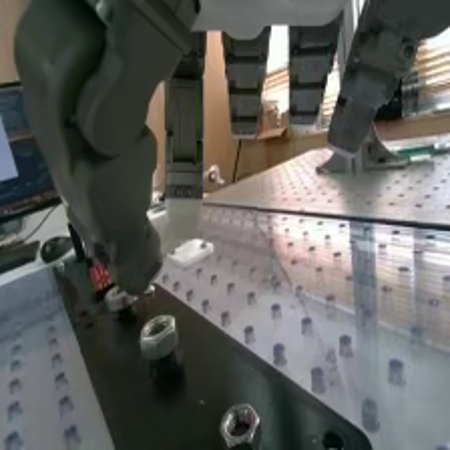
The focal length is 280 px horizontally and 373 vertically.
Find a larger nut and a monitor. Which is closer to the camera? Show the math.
Larger nut: pixel (242, 424), depth ≈ 9.7 cm
Monitor: pixel (27, 185), depth ≈ 89.5 cm
Comparison: 9.7 < 89.5
Answer: larger nut
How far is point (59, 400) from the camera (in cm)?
15.8
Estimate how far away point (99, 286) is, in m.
0.245
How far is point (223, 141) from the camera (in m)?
3.290
